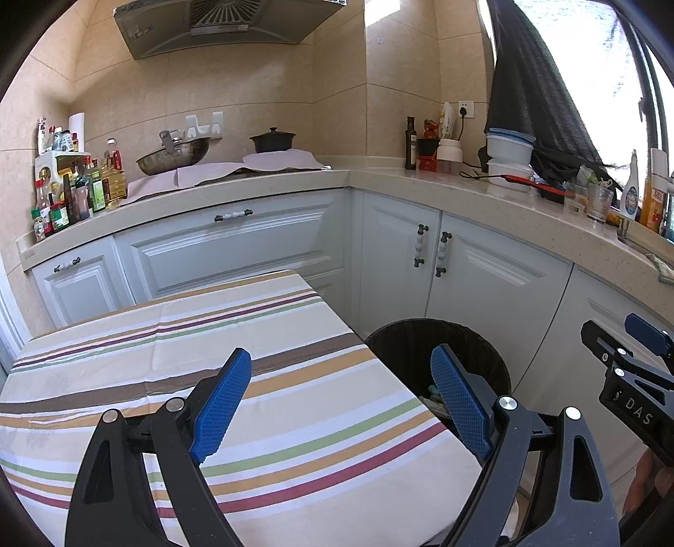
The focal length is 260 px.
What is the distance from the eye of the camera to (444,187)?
52.1 centimetres

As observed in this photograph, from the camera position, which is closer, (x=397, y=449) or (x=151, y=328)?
(x=397, y=449)

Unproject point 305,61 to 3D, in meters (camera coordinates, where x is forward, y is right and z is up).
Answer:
(1.010, -0.195, 1.202)

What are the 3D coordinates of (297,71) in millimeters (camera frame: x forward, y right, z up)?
(1023, -232, 1131)

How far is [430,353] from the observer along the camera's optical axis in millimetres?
502

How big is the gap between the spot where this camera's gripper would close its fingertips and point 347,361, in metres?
0.193

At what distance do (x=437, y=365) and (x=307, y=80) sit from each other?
1506 millimetres

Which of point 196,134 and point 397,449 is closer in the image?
point 397,449

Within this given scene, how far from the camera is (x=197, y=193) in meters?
0.618

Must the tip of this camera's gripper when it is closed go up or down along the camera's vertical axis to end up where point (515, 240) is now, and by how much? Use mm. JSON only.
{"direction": "up", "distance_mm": 119}

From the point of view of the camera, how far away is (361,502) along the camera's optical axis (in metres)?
0.156

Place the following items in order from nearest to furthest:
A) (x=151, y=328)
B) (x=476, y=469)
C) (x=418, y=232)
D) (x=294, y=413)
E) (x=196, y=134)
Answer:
(x=476, y=469), (x=294, y=413), (x=151, y=328), (x=418, y=232), (x=196, y=134)

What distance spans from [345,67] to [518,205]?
0.976 meters

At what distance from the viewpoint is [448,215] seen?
0.566 meters

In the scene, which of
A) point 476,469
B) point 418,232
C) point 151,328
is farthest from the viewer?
point 418,232

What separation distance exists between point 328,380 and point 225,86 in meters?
1.356

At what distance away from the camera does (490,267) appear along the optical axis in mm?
503

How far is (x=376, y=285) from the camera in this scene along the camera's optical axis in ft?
2.977

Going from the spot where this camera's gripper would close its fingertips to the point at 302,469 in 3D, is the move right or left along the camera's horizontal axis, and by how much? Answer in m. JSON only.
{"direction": "left", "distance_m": 0.035}

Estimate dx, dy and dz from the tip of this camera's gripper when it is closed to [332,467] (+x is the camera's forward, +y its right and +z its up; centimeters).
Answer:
(5.8, -0.8, -13.2)

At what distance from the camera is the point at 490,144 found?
70.3 cm

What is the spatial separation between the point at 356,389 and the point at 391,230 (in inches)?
22.78

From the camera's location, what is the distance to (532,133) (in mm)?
681

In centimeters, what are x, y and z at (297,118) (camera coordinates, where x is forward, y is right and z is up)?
(115.7, -23.0, 86.8)

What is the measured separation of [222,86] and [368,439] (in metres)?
1.437

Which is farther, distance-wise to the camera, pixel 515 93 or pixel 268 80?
pixel 268 80

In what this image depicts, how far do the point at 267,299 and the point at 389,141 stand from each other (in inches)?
33.55
